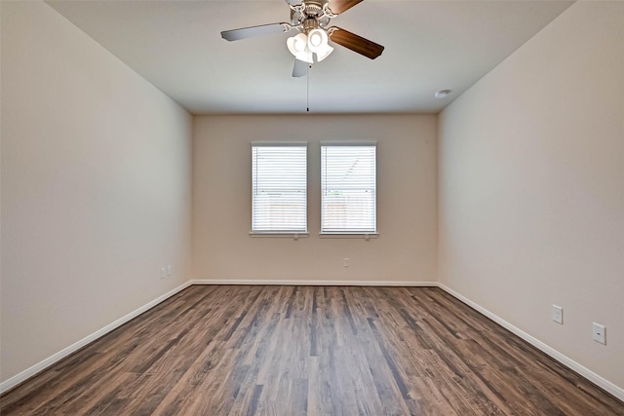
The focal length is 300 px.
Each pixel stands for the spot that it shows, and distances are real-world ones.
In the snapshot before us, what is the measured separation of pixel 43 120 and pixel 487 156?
13.5 ft

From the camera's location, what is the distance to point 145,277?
3492 millimetres

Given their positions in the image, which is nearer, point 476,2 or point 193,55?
point 476,2

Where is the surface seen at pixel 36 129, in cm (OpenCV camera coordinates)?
(-197, -56, 213)

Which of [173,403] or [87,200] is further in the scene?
[87,200]

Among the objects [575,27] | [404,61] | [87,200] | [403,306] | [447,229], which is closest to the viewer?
[575,27]

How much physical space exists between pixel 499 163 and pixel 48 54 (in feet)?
13.4

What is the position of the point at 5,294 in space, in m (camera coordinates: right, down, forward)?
(-1.96, 0.56, 1.92)

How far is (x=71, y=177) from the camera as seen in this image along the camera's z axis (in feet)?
7.97

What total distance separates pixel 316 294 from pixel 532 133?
3.07m

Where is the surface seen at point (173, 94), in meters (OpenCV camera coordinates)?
(-1.83, -1.49, 3.95)

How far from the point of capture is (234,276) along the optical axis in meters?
4.74

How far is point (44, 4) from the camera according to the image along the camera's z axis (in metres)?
2.20

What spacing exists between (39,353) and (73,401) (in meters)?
0.63

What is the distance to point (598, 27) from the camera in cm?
203

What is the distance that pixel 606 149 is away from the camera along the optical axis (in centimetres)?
197

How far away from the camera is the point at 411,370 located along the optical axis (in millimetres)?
2162

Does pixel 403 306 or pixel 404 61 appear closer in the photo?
pixel 404 61

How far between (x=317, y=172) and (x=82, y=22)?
3.17 meters

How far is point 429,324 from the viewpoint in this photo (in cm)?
306

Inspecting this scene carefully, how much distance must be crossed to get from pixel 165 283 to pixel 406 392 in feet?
10.7

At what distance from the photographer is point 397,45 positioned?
276cm

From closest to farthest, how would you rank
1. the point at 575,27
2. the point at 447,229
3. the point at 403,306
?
the point at 575,27, the point at 403,306, the point at 447,229
